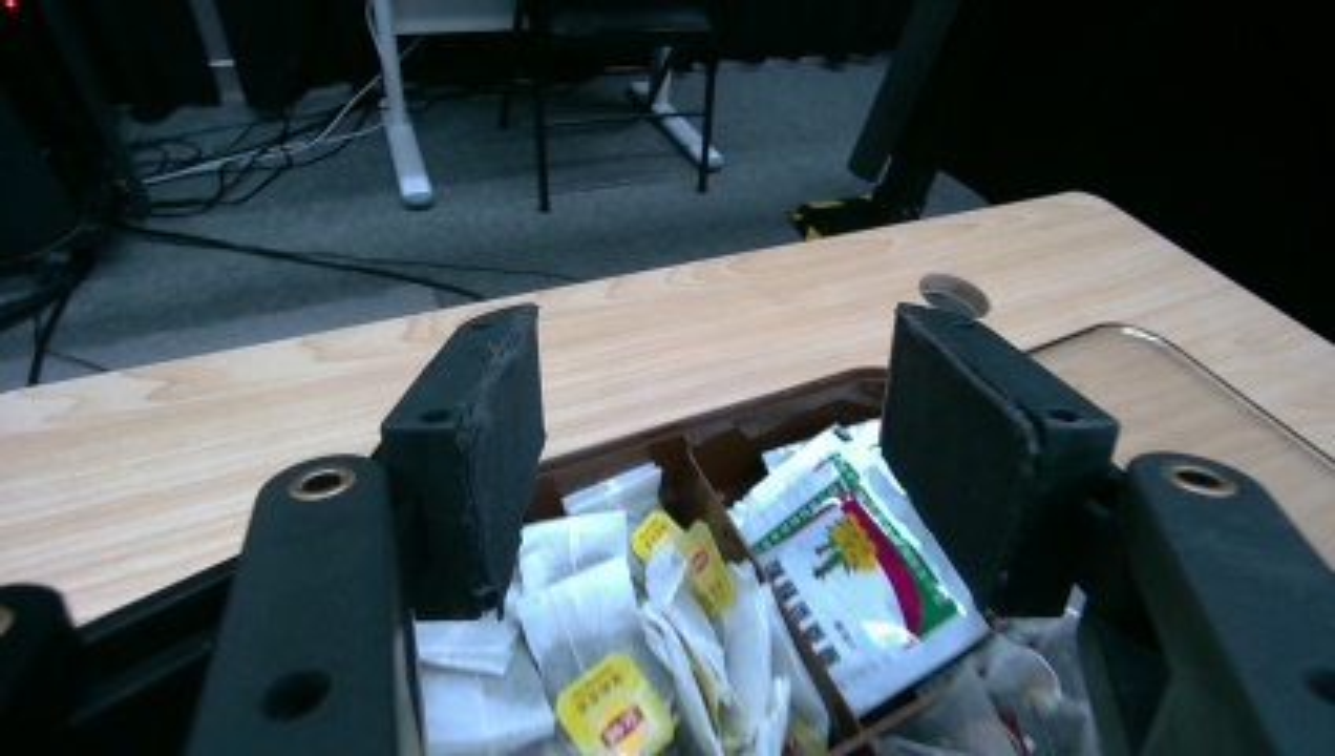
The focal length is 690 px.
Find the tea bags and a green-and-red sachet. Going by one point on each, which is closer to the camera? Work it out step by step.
Tea bags: at (609, 663), depth ~ 21.8 cm
Green-and-red sachet: at (851, 568), depth ~ 25.6 cm
Compare the depths: 21.8 < 25.6
Closer to the camera: tea bags
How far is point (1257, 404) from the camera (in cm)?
42.9
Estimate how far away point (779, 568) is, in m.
0.27
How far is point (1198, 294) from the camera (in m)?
0.51
